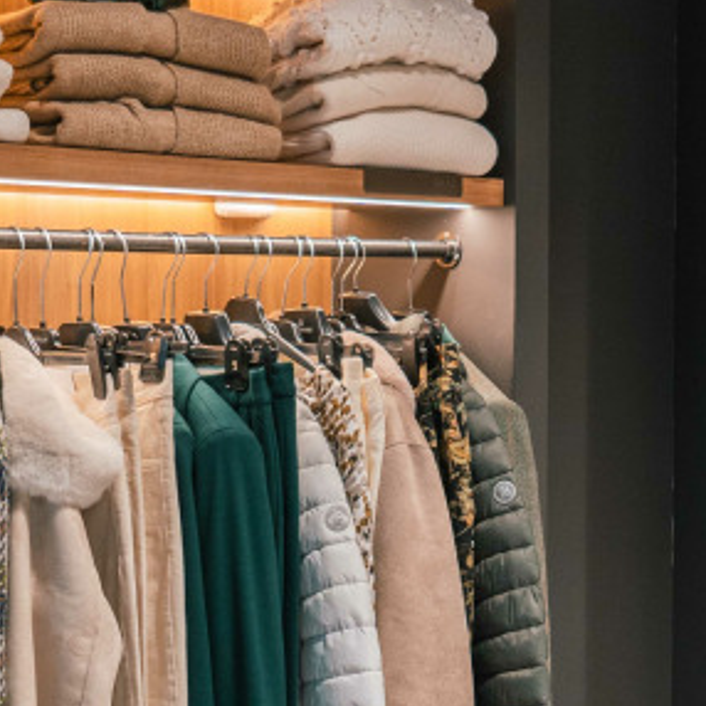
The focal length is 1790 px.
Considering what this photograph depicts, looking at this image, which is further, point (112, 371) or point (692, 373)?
point (692, 373)

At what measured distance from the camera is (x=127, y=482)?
2.15 m

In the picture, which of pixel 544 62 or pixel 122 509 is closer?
pixel 122 509

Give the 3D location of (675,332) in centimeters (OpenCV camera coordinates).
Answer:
(60, -4, 330)

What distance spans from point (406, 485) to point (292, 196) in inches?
18.4

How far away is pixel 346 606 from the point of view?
7.56 feet

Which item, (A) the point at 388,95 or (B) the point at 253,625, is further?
(A) the point at 388,95

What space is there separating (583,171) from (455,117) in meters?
0.48

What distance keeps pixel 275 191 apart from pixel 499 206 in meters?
0.41

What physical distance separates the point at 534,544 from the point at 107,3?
0.96 meters

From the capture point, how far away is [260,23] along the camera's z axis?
2.94 metres

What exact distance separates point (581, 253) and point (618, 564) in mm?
571

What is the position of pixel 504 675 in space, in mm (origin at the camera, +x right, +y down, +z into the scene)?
(215, 459, 2520)

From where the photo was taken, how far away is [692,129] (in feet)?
10.7

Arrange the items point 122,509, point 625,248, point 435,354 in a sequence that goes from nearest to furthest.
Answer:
point 122,509 < point 435,354 < point 625,248

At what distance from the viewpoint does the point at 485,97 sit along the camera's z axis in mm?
2800

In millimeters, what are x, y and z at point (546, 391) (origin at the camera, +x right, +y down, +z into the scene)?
(310, 61, 2851)

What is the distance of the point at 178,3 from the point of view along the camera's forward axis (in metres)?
2.56

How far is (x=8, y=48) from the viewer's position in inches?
97.7

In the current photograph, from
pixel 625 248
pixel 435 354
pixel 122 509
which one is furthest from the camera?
pixel 625 248

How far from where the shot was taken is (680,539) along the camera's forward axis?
3.29m

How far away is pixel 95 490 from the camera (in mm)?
2033

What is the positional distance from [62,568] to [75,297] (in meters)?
0.82
